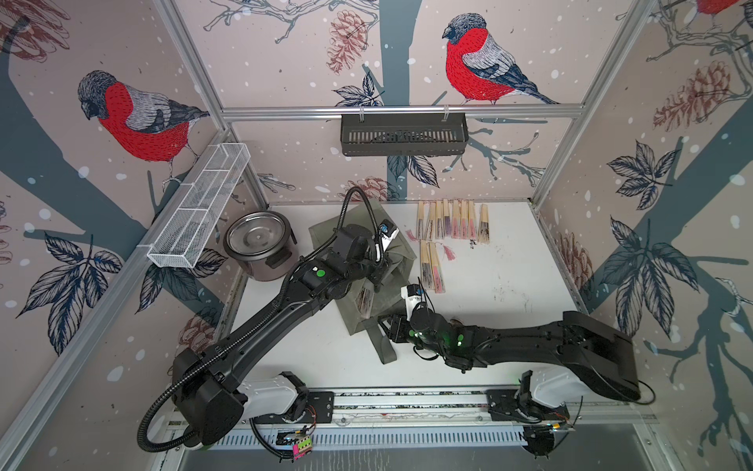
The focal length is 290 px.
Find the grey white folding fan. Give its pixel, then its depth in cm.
(484, 223), 114.8 cm
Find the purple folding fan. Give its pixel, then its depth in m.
(446, 212), 1.188 m
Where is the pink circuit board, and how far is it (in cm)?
(306, 442), 67.9 cm
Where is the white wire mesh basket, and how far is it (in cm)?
(180, 241), 71.5 cm
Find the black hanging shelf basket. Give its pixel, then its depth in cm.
(361, 134), 95.6 cm
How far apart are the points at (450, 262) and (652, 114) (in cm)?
67.1
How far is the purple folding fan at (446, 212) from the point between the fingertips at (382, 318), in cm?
56.5
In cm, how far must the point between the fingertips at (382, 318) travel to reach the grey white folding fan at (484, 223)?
59.8
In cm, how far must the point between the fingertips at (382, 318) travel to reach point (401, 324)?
11.0
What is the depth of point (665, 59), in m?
0.68
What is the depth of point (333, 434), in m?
0.72
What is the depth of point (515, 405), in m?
0.74
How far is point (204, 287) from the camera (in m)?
0.89
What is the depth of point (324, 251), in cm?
57.6
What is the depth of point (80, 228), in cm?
54.0
